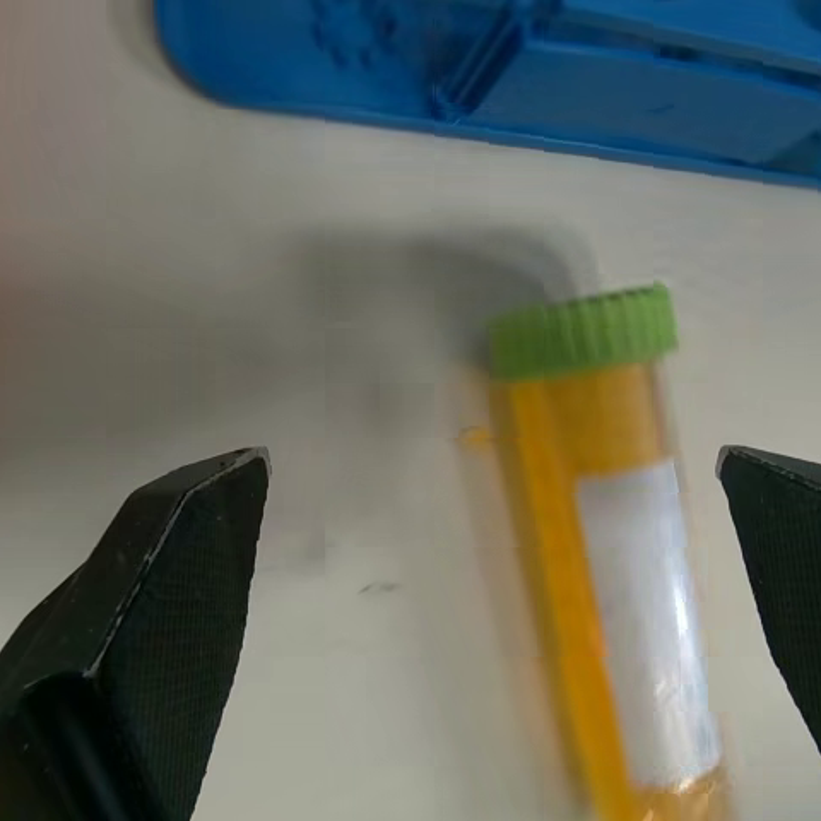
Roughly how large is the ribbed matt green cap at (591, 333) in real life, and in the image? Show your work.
True size ≈ 3.4 cm
Edge pixels: (492, 351), (674, 319)
Apparent size = √((674 − 492)² + (351 − 319)²) = 185 px
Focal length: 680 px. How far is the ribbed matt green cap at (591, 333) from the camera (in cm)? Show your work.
Depth = focal length × true size ÷ apparent size = 680 × 3.4 ÷ 185 = 12.5 cm
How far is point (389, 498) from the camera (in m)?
0.128
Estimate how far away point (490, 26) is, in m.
0.110
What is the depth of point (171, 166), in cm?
11.7
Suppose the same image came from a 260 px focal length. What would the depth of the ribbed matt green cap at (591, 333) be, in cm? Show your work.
Depth = focal length × true size ÷ apparent size = 260 × 3.4 ÷ 185 = 4.8 cm
